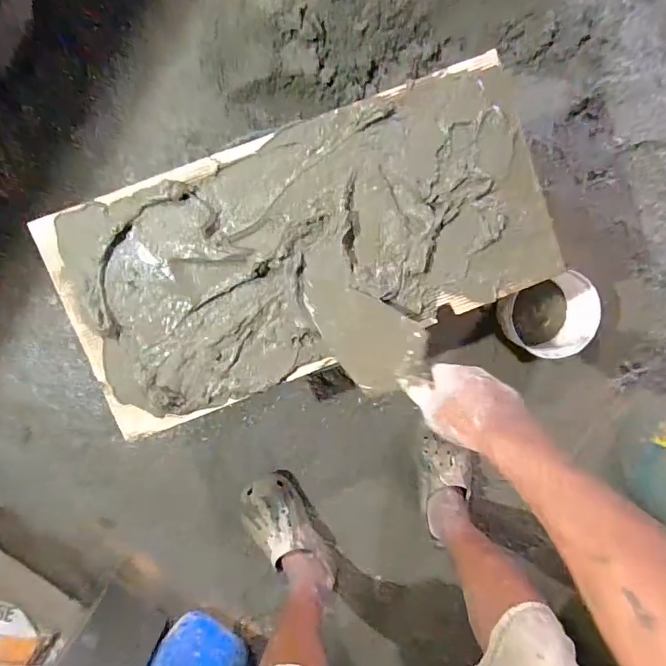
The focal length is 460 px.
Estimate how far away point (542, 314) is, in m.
0.839
